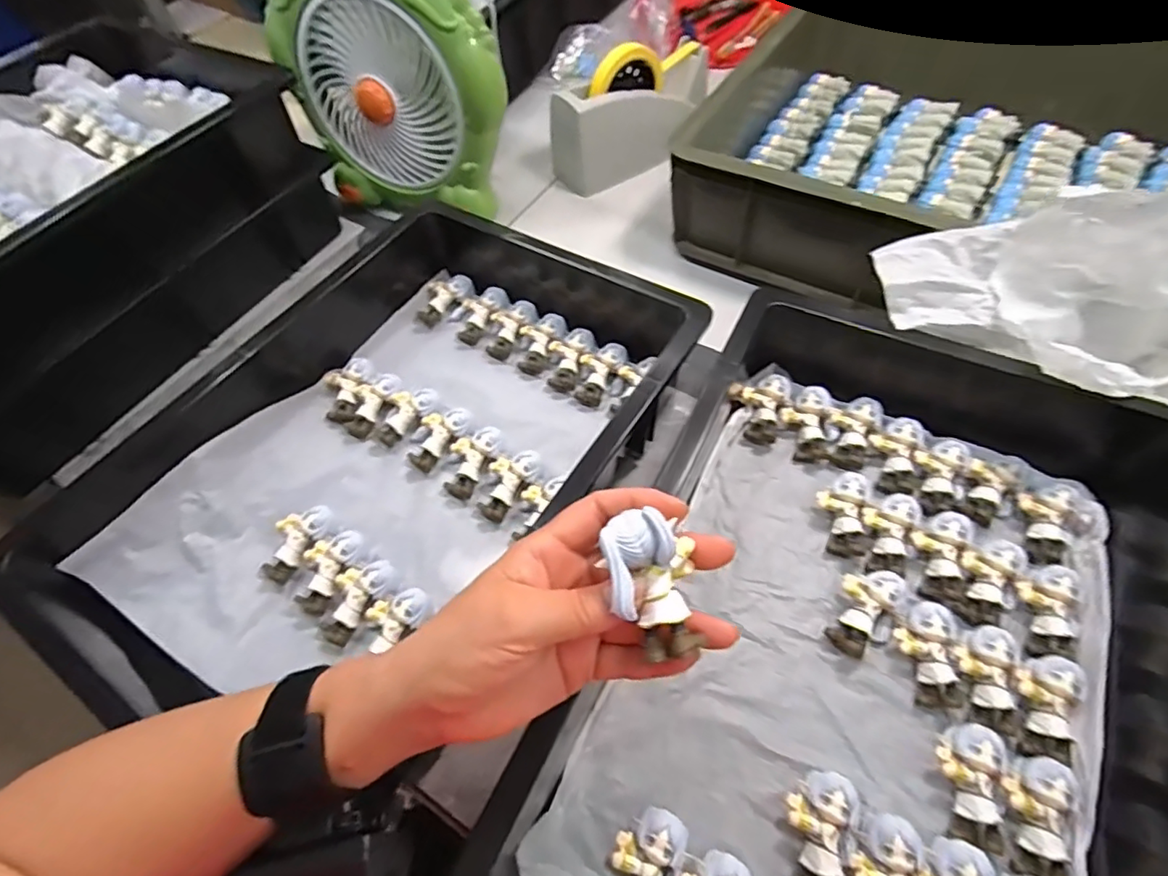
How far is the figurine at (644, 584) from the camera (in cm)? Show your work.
Opposite edges: (645, 506), (657, 662)
Actual size: about 6.4 cm
Size in the image = sqrt((657 - 645)^2 + (662 - 506)^2) = 156 px
Focal length: about 570 px
Depth = focal length * actual size / size in the image = 570 * 6.4 / 156 = 23.4 cm
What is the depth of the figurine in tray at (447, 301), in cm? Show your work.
Opposite edges: (418, 319), (469, 278)
Actual size: about 6.8 cm
Size in the image = sqrt((469 - 418)^2 + (319 - 278)^2) = 65 px
Depth = focal length * actual size / size in the image = 570 * 6.8 / 65 = 59.6 cm
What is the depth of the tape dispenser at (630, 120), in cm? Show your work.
Opposite edges: (552, 168), (707, 53)
Actual size: about 23.3 cm
Size in the image = sqrt((707 - 552)^2 + (168 - 53)^2) = 193 px
Depth = focal length * actual size / size in the image = 570 * 23.3 / 193 = 68.8 cm
